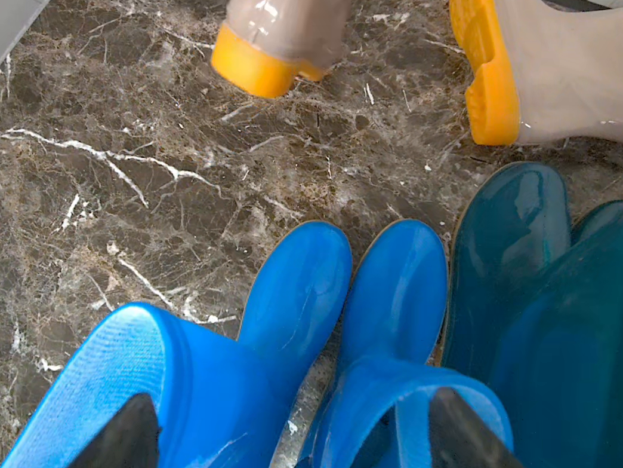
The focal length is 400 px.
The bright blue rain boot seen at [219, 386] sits ninety-two millimetres from the gripper's fingertips.
